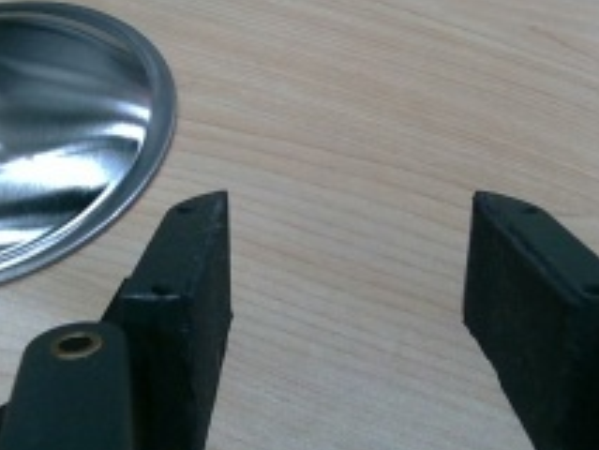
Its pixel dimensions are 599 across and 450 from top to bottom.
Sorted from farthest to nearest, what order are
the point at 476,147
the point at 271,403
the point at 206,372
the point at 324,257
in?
the point at 476,147 → the point at 324,257 → the point at 271,403 → the point at 206,372

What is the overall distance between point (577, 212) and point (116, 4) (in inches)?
8.43

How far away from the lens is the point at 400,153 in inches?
8.91

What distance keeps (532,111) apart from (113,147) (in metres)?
0.161

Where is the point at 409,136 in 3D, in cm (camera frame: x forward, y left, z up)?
(23.1, -4.2, 3.4)

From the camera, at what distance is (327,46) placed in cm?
25.8

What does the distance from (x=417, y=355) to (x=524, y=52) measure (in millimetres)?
147

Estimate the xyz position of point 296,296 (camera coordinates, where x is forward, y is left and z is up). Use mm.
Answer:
(195, 1, -22)

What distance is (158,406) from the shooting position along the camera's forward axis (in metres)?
0.075

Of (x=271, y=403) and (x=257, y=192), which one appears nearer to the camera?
(x=271, y=403)

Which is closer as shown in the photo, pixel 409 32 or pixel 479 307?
pixel 479 307

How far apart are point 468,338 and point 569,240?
4.23 inches

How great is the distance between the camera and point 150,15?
0.888 feet

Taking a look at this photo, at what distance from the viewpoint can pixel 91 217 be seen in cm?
20.7

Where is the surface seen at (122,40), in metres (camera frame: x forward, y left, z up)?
(0.253, 0.074, 0.078)

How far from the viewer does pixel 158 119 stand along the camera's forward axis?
23.1cm

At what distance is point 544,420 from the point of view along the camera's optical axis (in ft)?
0.259

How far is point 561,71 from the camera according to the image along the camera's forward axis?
25.0 centimetres

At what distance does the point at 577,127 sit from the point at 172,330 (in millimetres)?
207

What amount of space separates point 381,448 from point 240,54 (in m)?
0.165

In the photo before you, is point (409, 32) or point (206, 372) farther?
point (409, 32)

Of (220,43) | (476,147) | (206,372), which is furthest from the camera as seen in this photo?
(220,43)

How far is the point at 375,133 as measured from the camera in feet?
0.759
